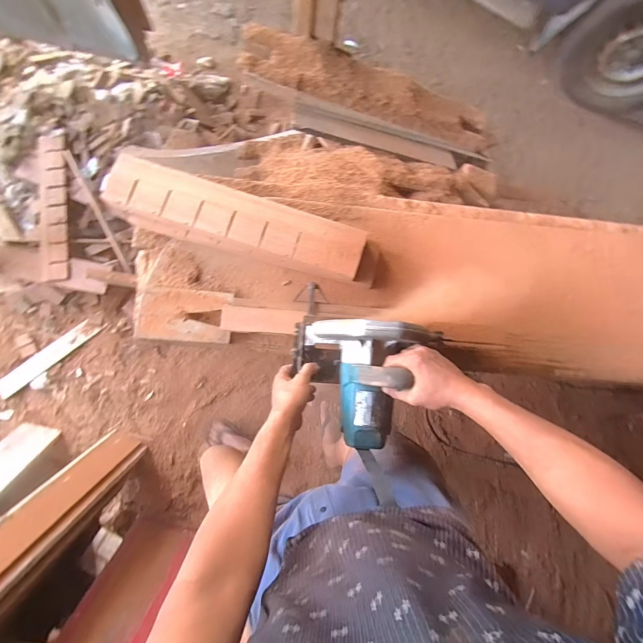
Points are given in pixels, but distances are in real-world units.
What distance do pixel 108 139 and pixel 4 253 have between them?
0.59m

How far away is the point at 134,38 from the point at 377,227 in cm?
120.4

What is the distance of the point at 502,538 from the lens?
1.36 meters

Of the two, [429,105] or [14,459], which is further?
[14,459]

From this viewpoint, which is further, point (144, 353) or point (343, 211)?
point (144, 353)

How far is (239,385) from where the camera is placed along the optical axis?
1342 mm

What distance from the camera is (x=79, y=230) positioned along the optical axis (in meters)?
1.26

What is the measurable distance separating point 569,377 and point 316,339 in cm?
64.3

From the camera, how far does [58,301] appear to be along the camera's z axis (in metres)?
1.28

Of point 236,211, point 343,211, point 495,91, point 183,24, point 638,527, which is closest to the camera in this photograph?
point 638,527

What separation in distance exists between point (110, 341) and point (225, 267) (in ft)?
2.73

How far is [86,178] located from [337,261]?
1174mm

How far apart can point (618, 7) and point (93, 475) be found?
9.330 feet

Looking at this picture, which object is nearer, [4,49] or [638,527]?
[638,527]

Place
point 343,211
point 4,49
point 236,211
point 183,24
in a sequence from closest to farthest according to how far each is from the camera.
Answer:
point 236,211 < point 343,211 < point 4,49 < point 183,24

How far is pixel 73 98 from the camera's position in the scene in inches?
52.53

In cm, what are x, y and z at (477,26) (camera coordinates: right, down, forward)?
(84.1, -159.0, 178.3)

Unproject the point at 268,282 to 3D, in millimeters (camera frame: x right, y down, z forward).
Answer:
(-126, -91, 781)

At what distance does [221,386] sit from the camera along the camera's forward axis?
1339 mm

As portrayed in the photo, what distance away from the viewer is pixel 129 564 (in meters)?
1.07

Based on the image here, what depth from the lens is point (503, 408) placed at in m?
0.43

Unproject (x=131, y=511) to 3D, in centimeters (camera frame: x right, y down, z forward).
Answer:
(-72.2, 72.0, 125.3)

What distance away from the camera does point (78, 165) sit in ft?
4.17
